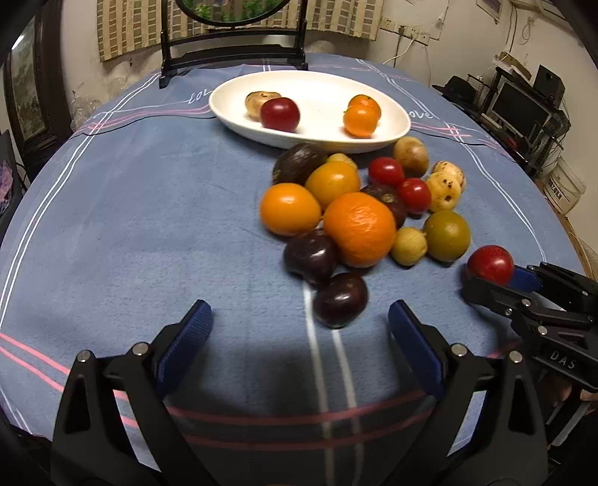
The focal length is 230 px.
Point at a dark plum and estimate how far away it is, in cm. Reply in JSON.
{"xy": [340, 304], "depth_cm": 10.7}
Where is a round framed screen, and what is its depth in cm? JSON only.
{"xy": [231, 56], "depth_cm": 42.0}
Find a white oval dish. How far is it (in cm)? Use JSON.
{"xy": [317, 138], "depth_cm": 17.6}
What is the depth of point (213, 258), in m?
0.14
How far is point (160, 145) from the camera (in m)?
0.21
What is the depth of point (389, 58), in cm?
94.3
